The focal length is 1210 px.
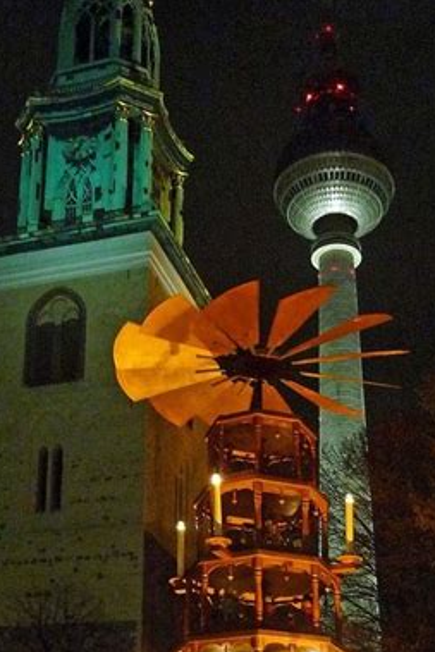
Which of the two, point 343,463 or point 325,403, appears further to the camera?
point 343,463

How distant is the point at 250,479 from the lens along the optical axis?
13677 millimetres

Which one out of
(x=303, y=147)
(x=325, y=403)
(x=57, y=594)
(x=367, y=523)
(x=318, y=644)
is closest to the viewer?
(x=318, y=644)

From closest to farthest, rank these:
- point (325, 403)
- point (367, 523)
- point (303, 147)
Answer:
point (325, 403) → point (367, 523) → point (303, 147)

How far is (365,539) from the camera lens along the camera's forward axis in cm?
2502

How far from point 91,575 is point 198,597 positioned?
28.9m

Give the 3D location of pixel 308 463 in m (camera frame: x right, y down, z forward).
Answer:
(1.10, 1.67, 14.65)

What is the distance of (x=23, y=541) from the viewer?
43596mm

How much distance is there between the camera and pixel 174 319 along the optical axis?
1465cm

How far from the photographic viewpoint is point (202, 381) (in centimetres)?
1467

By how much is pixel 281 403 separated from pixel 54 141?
39.8 meters

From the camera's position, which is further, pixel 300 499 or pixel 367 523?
pixel 367 523

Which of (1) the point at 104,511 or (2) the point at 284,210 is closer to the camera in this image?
(1) the point at 104,511

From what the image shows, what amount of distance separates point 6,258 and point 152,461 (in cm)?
1128

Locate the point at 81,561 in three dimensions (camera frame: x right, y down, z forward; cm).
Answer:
(-473, 820, 4198)

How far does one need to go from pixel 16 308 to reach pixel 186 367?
1353 inches

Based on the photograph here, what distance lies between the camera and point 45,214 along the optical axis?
50730mm

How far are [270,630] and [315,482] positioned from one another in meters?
2.35

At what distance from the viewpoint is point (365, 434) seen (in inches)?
1100

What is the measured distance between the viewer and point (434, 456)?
79.0 feet

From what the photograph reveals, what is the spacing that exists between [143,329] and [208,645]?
3.99 meters

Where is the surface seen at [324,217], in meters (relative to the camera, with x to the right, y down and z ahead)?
(5.79, -5.87, 66.25)

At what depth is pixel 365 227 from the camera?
6758cm
